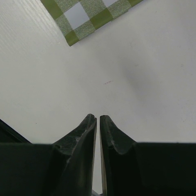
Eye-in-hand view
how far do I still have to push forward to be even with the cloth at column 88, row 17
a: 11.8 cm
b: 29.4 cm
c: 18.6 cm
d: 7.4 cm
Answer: a
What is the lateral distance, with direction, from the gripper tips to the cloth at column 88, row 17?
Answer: 1.2 cm to the left
